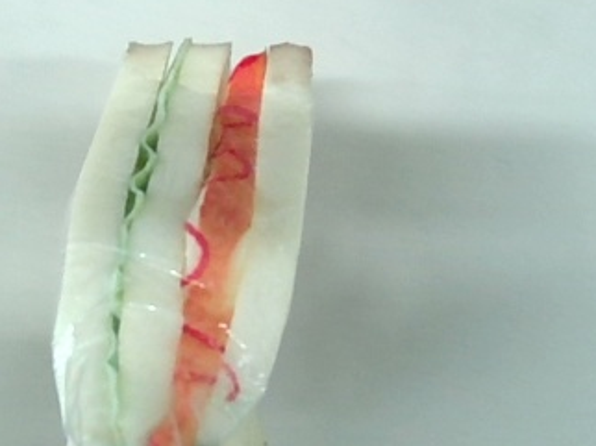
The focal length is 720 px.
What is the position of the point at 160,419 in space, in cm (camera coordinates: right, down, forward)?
(-2.3, 3.3, 12.0)

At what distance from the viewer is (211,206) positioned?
13.2 cm

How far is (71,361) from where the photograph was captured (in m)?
0.121

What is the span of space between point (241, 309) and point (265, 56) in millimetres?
54

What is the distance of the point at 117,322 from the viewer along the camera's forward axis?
122 millimetres

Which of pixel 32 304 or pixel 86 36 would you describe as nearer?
pixel 86 36

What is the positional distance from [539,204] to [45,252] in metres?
0.171

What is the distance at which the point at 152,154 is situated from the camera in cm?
13.3

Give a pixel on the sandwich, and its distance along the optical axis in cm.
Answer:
(182,269), 12.7 cm

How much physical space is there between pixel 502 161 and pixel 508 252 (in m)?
0.033

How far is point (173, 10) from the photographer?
22.5cm

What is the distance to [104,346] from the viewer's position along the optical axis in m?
0.121

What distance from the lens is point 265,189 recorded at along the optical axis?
13.5 centimetres

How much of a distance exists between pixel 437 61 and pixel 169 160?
0.132m

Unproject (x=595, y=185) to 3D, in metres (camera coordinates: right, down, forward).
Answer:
(0.100, -0.013, 0.257)

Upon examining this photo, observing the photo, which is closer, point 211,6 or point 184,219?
point 184,219

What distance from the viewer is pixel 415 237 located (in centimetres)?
25.6

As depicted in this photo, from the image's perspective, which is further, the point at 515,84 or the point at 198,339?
the point at 515,84
